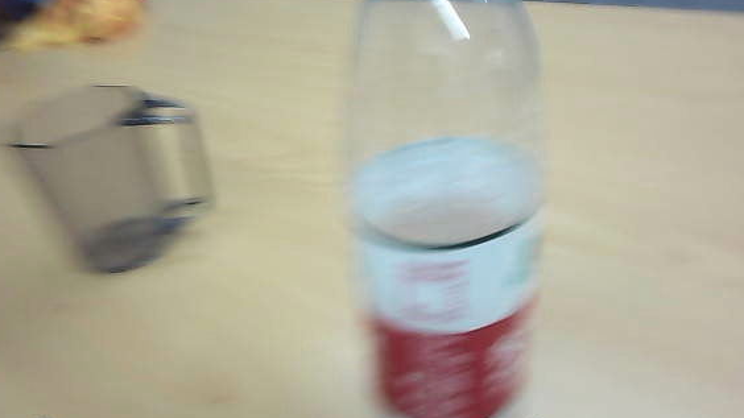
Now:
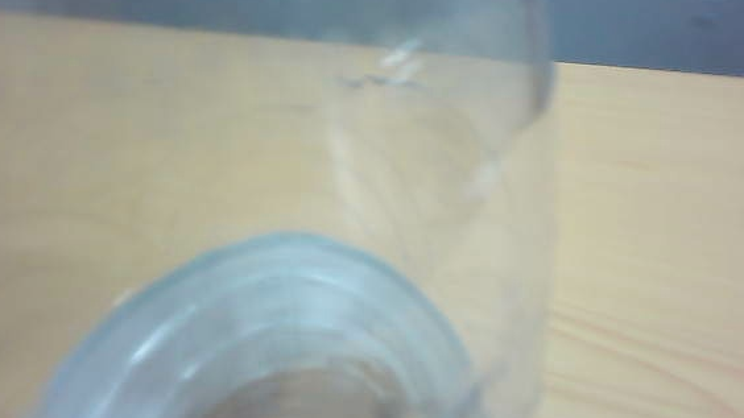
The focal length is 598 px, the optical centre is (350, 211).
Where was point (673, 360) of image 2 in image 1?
[645, 224]
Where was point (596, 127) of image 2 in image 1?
[639, 63]
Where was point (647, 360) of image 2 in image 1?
[626, 224]
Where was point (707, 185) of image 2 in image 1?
[716, 107]
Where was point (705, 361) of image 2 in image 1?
[667, 225]
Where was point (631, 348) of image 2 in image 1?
[617, 218]
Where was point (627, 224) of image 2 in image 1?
[640, 139]
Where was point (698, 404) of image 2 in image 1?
[653, 248]
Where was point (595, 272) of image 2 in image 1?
[606, 171]
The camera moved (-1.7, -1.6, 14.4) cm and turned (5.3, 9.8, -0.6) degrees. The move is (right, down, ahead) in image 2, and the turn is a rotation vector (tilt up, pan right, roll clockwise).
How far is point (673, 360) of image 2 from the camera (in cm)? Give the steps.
Match in image 1: (645, 224)
Lens distortion: small
With the camera's turn undone = (645, 224) rotated by (-5.3, -9.8, 0.6) degrees = (528, 279)
Disparity in x = 528 - 673 = -145 px
Pixels from centre = 528 - 350 = 178 px
Depth = (focal length * move right - pixels from centre * move ahead) / disparity = (598 * (-1.7) - 178 * 14.4) / (-145) = (-1016.6 - 2563.2) / (-145) = -3579.8 / (-145) = 24.7 cm
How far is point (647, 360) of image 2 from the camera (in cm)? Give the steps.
Match in image 1: (626, 224)
Lens distortion: small
With the camera's turn undone = (626, 224) rotated by (-5.3, -9.8, 0.6) degrees = (511, 279)
Disparity in x = 511 - 647 = -136 px
Pixels from centre = 511 - 350 = 161 px
Depth = (focal length * move right - pixels from centre * move ahead) / disparity = (598 * (-1.7) - 161 * 14.4) / (-136) = (-1016.6 - 2318.4) / (-136) = -3335 / (-136) = 24.5 cm
